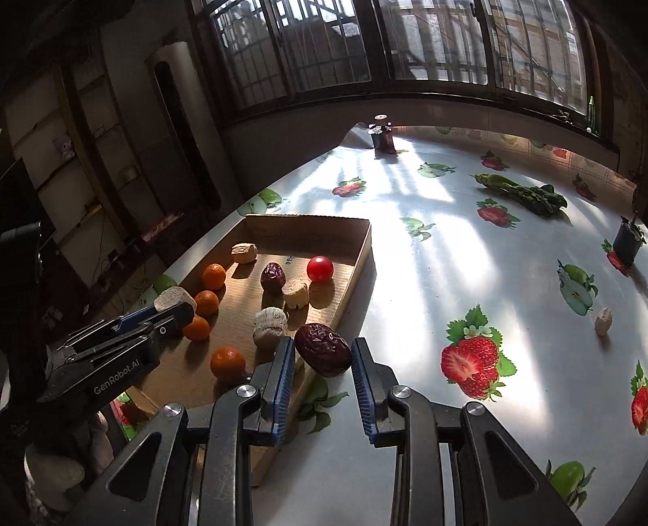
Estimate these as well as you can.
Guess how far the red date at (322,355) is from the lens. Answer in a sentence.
The red date at (322,355) lies at roughly 112 millimeters from the camera.
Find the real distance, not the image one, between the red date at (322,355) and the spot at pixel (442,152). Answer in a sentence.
The real-world distance between the red date at (322,355) and the spot at pixel (442,152) is approximately 624 millimeters.
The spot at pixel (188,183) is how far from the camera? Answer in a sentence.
The distance between the lens and the spot at pixel (188,183) is 1686 millimeters.
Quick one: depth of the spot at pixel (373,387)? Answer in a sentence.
The spot at pixel (373,387) sits 81 millimeters from the camera.
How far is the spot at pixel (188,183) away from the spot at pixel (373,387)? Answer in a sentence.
In the real scene, the spot at pixel (188,183) and the spot at pixel (373,387) are separated by 2091 millimeters, point to point.
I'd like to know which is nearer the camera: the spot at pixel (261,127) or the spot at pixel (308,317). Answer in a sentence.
Between the spot at pixel (261,127) and the spot at pixel (308,317), the one more in the foreground is the spot at pixel (308,317).
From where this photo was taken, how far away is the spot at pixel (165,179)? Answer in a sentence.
The scene depth at the spot at pixel (165,179) is 1544 millimeters.
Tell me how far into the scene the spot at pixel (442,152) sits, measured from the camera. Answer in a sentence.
The z-distance from the camera to the spot at pixel (442,152) is 518 millimeters.
